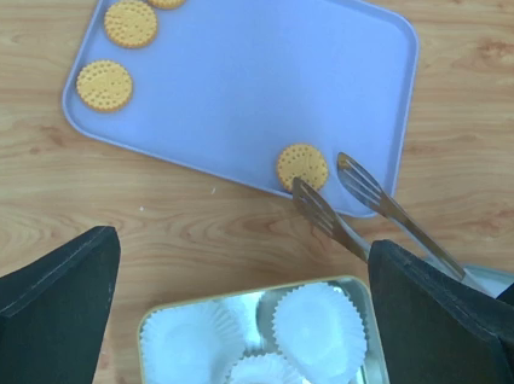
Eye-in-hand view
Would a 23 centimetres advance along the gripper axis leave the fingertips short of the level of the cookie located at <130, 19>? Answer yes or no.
yes
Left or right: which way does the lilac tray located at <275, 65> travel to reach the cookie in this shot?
left
